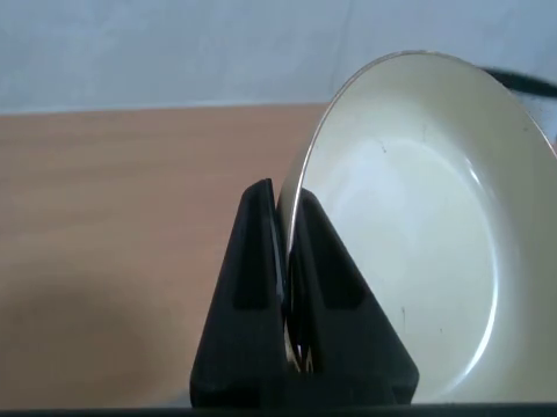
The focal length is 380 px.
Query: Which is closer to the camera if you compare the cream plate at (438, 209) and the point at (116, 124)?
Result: The cream plate at (438, 209).
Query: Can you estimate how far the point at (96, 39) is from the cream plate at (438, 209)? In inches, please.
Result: 26.0 inches.
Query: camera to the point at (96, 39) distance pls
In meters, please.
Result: 0.630 meters.
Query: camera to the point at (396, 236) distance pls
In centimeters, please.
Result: 16.3 centimeters.
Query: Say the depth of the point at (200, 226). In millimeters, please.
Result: 489 millimeters.
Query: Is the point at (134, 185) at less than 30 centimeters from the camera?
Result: No.
